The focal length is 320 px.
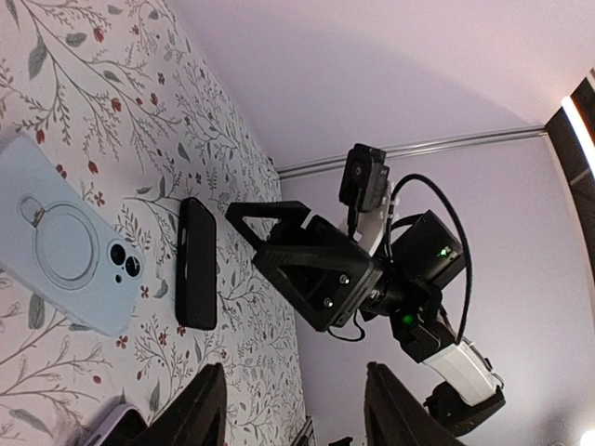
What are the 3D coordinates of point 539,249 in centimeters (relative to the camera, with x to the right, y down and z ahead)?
(74.2, 9.3, 76.0)

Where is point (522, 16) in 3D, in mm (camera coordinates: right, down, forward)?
(449, -400, 424)

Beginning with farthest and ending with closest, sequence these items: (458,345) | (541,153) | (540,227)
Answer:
(541,153) → (540,227) → (458,345)

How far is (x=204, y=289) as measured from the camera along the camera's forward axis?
1.147ft

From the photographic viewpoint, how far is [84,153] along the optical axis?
20.8cm

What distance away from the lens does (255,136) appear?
31.04 inches

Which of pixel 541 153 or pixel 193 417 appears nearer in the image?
pixel 193 417

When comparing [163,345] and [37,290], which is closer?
[37,290]

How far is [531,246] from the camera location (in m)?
0.769

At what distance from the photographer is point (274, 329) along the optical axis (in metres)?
0.623

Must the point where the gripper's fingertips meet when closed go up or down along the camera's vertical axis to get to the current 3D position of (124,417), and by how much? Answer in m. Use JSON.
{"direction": "down", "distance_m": 0.094}

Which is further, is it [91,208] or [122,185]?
[122,185]

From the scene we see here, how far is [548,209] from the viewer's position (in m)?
0.781

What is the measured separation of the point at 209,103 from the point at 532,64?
739 mm

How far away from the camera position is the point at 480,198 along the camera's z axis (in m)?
0.847

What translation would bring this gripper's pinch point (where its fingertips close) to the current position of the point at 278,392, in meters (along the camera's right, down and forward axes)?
(-0.032, 0.290, 0.466)

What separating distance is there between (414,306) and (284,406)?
1.386ft

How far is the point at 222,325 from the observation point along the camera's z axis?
400 millimetres

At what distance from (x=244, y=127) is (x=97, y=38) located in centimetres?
45.0

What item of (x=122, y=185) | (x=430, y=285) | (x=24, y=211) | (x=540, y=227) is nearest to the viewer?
(x=24, y=211)

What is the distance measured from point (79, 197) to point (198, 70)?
0.349m

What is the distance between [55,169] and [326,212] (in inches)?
31.84

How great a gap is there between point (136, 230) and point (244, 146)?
41.2cm

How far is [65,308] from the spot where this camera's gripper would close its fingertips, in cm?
16.3

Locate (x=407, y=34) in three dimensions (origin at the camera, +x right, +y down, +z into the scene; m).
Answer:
(0.213, -0.346, 0.502)

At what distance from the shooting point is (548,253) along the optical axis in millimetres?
749

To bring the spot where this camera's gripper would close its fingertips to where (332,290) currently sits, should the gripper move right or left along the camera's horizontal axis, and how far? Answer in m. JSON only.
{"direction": "right", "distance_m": 0.027}
